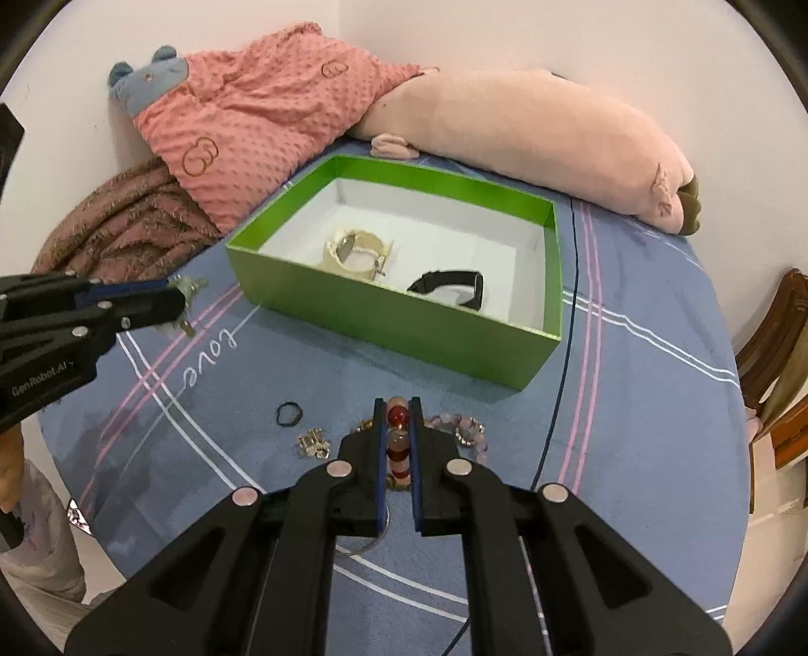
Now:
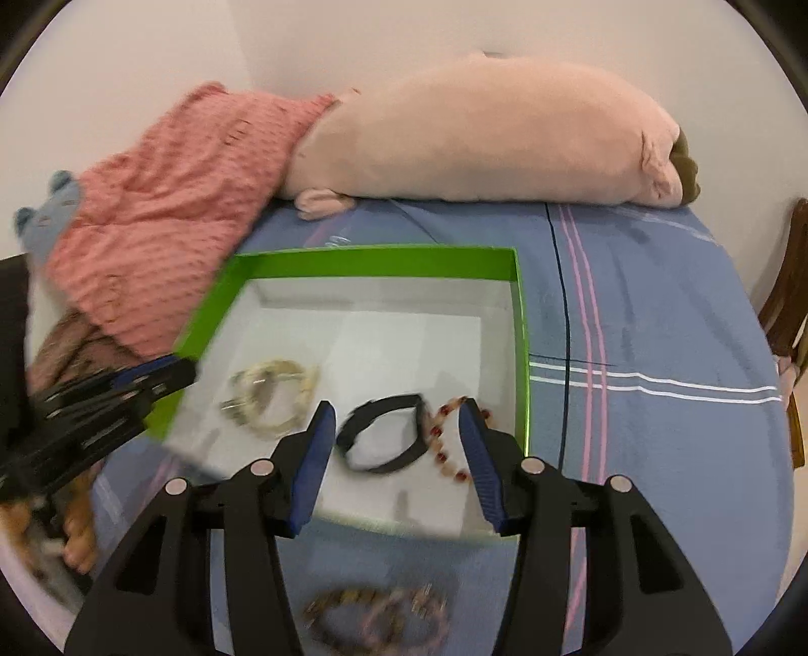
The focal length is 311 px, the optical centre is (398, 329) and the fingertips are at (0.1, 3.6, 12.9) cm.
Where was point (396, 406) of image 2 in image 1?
[455, 280]
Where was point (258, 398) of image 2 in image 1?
[339, 254]
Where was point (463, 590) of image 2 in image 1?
[496, 426]
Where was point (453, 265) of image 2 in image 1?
[506, 204]
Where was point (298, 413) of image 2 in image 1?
[376, 266]
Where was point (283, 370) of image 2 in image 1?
[361, 242]
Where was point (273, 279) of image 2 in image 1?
[358, 182]
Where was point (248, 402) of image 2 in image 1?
[333, 251]
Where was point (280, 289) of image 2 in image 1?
[357, 193]
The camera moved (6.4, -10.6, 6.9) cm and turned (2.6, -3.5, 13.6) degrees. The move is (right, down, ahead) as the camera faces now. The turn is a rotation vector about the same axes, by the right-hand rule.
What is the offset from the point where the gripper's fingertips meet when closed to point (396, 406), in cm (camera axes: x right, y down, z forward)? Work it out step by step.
Same point in image 1: (455, 280)
Lens distortion: small
Corrected for the turn = (455, 280) rotated by (-2.6, 3.5, -13.6) degrees = (463, 279)
Shift in y = 279 - 406 = -127 px
Pixels from centre = 279 - 329 = -50 px
Depth = (focal length * move down - pixels from centre * move ahead) / shift = (311 * (-10.6) - (-50) * 6.9) / (-127) = (-3296.6 - (-345)) / (-127) = -2951.6 / (-127) = 23.2 cm
Right of the camera = (x - centre x) * depth / focal length = (396 - 398) * 23.2 / 311 = -0.1 cm
Down from the camera = (y - centre y) * depth / focal length = (406 - 329) * 23.2 / 311 = 5.7 cm
From the fingertips = (right, down, depth) - fingertips = (-0.1, 5.7, 23.2) - (0.1, 3.6, 12.9) = (-0.2, 2.1, 10.3) cm
Between the fingers? no
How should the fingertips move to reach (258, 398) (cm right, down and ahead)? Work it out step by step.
Same point in image 1: (339, 254)
Lens distortion: too large to triangulate
Depth: about 23.8 cm
Right of the camera: about -11.8 cm
Down from the camera: about 5.8 cm
From the fingertips = (right, down, depth) - fingertips = (-11.8, 5.8, 23.8) - (0.1, 3.6, 12.9) = (-11.9, 2.2, 10.9) cm
Between the fingers? no
